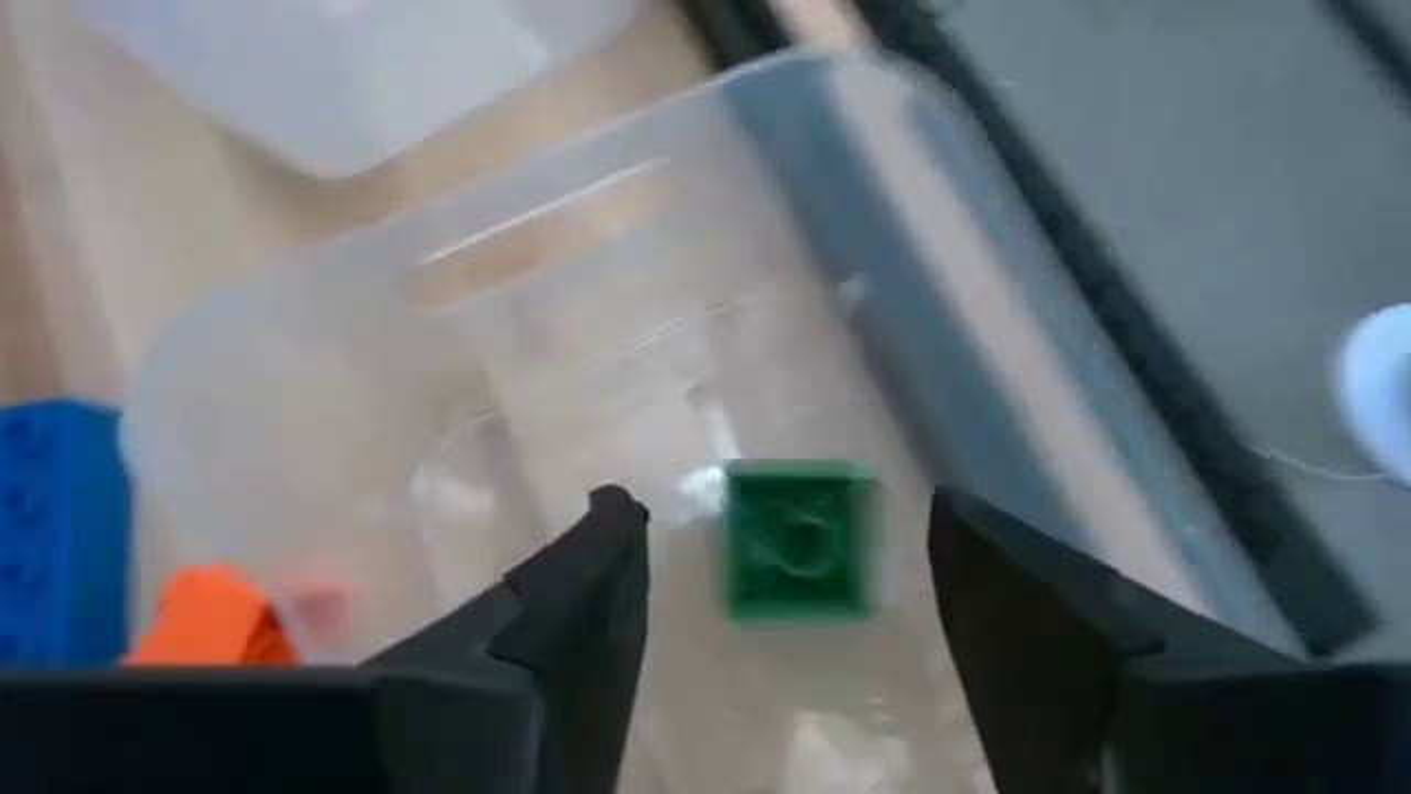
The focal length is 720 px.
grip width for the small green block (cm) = 3
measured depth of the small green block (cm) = 16
